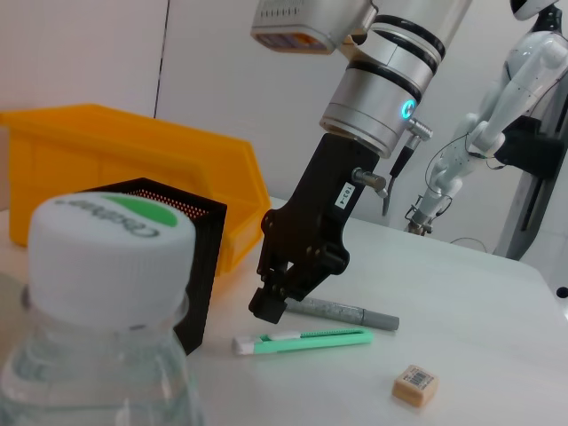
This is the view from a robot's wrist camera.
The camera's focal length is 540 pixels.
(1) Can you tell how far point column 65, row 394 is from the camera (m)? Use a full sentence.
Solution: Looking through the camera, point column 65, row 394 is about 0.111m away.
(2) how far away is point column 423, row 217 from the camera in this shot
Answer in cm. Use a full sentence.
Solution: Point column 423, row 217 lies at roughly 190.4cm from the camera.
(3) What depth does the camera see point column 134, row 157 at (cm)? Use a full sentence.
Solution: The camera sees point column 134, row 157 at a depth of 43.4cm.
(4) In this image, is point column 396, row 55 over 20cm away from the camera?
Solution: Yes.
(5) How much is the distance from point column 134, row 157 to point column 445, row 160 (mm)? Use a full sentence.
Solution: distance from point column 134, row 157 to point column 445, row 160 is roughly 1579mm
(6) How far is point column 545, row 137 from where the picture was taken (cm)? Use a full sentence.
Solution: From where the picture was taken, point column 545, row 137 is about 181.3cm away.
